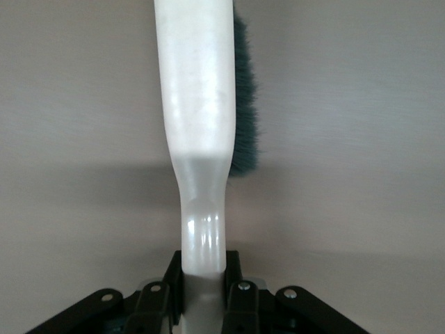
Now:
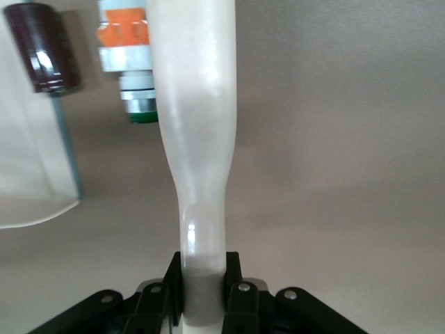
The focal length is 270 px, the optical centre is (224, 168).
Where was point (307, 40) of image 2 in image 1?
out of view
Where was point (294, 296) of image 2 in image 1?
on the gripper
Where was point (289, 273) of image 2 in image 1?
out of view
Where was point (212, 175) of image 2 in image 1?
moved
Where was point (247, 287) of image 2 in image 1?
on the gripper
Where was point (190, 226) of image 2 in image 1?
moved
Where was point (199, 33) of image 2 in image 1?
moved
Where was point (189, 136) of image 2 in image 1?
moved
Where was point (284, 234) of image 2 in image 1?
out of view
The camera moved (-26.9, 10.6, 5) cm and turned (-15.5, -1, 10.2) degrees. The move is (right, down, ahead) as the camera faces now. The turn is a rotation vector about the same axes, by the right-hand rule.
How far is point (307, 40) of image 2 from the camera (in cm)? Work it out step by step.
In image 1: out of view, so can't triangulate
Depth by eye ≈ 16.7 cm
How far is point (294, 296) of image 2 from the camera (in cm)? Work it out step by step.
In image 1: it moves with the camera, so can't triangulate
Depth by eye ≈ 10.6 cm
